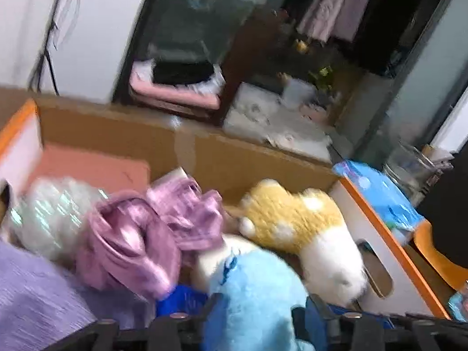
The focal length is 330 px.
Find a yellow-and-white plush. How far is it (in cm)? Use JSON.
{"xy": [305, 225], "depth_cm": 30.0}
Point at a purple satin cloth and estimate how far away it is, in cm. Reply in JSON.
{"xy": [136, 241], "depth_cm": 16.0}
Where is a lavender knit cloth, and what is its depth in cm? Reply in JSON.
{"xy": [28, 303], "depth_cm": 12.5}
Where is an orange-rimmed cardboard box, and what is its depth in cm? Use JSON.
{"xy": [225, 164], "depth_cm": 31.7}
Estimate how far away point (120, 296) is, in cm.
16.5
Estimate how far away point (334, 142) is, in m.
3.16
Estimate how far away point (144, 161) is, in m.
0.28
